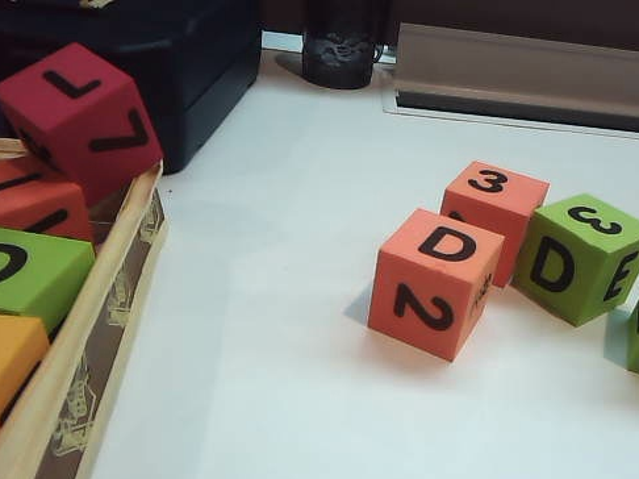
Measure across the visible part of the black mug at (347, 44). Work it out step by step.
Actual size ≈ 7.3 cm
Endpoints: (304, 44), (376, 44)
Apparent size = 376 - 304 = 72 px
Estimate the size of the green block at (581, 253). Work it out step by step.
Actual size ≈ 7.2 cm
Endpoints: (552, 312), (607, 202)
Apparent size = √((607 - 552)² + (312 - 202)²) = 123 px
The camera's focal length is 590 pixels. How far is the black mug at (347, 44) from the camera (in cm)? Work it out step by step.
Depth = focal length · actual size / apparent size = 590 · 7.3 / 72 = 59.8 cm
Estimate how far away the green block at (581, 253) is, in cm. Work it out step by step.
Depth = focal length · actual size / apparent size = 590 · 7.2 / 123 = 34.5 cm
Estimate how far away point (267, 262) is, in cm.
35.8
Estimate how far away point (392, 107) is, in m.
0.58
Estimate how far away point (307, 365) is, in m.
0.29
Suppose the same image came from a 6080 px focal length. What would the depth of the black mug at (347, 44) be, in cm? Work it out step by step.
Depth = focal length · actual size / apparent size = 6080 · 7.3 / 72 = 616.4 cm
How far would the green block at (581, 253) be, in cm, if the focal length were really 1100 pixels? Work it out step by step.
Depth = focal length · actual size / apparent size = 1100 · 7.2 / 123 = 64.4 cm
